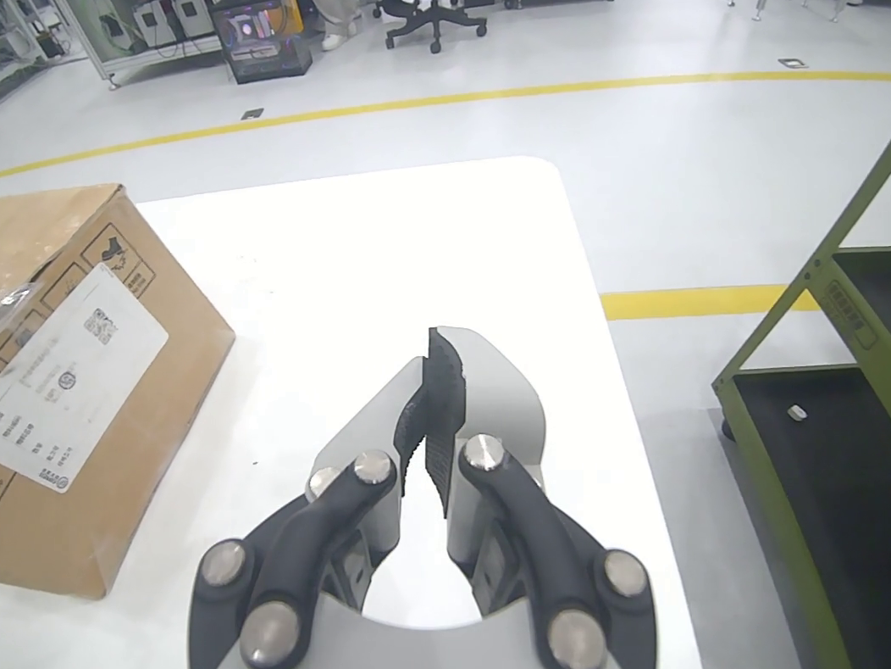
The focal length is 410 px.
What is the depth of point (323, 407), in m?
0.339
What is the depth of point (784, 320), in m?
1.012
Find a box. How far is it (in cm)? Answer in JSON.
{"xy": [34, 352], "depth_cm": 22.7}
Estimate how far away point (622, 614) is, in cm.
6.2
